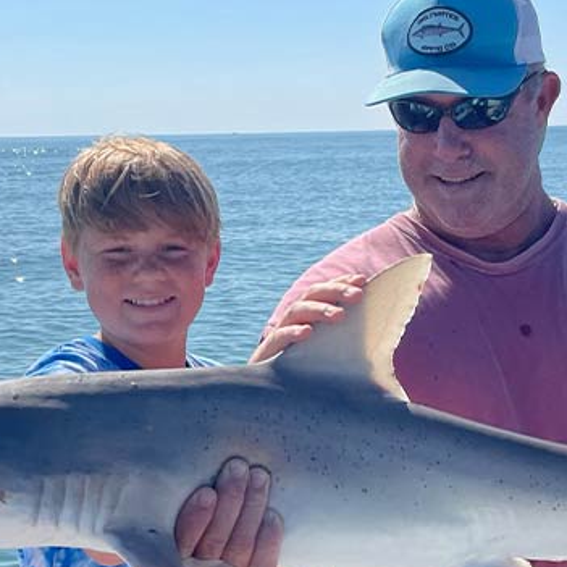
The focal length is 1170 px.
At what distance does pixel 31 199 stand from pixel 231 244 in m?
26.1

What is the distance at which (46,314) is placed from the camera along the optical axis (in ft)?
72.0

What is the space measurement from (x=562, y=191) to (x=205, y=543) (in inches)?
2118

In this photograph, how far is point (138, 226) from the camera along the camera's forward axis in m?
2.58

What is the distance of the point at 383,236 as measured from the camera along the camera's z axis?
255 centimetres

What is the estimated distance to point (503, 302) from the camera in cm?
239

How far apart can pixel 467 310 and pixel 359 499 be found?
1.69ft

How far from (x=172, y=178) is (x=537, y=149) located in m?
0.80

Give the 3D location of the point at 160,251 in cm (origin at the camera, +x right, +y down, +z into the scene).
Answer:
(-27, -7, 260)

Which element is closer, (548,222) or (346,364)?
(346,364)

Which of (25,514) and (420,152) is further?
(420,152)

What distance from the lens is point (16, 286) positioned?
25950 millimetres

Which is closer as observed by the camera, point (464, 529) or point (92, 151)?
point (464, 529)

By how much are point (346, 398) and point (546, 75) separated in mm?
902

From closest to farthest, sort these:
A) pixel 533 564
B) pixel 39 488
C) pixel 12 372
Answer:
pixel 39 488 < pixel 533 564 < pixel 12 372

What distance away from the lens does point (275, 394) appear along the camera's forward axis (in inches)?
82.5

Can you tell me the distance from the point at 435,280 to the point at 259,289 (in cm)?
2198

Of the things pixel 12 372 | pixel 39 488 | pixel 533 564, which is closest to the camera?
pixel 39 488

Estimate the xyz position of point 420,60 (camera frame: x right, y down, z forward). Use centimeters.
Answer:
(29, -46, 245)

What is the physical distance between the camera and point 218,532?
2.00 meters

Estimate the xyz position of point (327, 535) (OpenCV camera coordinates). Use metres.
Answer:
(0.08, 0.45, 2.08)

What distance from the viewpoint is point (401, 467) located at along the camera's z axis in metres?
2.11

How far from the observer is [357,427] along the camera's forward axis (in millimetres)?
2116
